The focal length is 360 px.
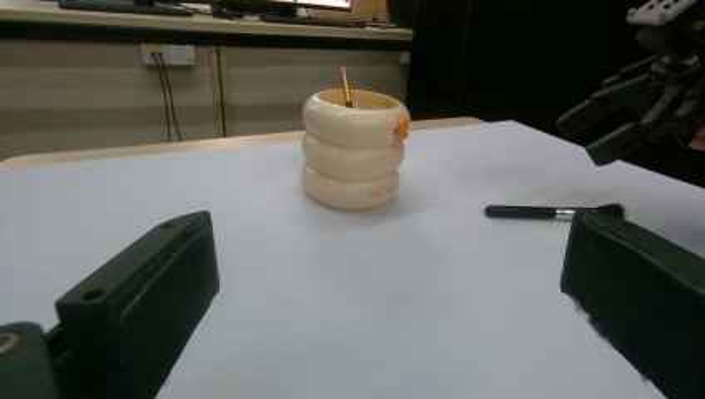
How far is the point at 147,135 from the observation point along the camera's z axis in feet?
4.411

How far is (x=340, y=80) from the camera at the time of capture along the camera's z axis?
1729 millimetres

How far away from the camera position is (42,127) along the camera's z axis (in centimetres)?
115.8

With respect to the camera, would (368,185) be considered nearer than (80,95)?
Yes

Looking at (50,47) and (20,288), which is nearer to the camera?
(20,288)

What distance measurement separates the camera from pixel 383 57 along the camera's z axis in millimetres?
1813

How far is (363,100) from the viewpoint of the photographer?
0.380m

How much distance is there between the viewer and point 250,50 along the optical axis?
1441mm

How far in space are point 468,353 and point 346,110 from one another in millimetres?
207

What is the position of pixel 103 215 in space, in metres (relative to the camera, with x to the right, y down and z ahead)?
(-0.216, 0.014, 0.311)

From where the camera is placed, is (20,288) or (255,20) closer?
(20,288)

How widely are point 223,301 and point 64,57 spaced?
1306 millimetres

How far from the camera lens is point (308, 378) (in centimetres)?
19.4

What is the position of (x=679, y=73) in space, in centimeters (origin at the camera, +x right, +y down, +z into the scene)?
(27.1, -10.4, 29.7)

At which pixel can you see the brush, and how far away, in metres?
(539, 213), 0.369 metres

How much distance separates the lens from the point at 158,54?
1246mm

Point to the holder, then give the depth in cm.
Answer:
[353,150], 32.1 cm

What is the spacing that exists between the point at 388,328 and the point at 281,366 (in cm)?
7.0

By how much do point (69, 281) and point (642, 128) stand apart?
1.491ft
